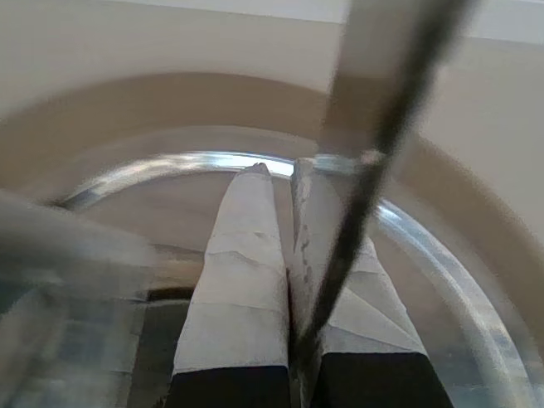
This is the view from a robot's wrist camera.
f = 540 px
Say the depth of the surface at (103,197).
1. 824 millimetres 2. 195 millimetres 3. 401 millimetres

2.

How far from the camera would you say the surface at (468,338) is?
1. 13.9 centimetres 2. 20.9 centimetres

2.

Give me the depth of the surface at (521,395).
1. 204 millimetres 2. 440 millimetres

1.

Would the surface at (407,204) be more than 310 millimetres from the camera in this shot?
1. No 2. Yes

1.

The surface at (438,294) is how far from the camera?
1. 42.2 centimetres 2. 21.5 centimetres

2.

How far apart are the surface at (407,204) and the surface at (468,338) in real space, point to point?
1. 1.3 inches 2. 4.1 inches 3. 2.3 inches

3.

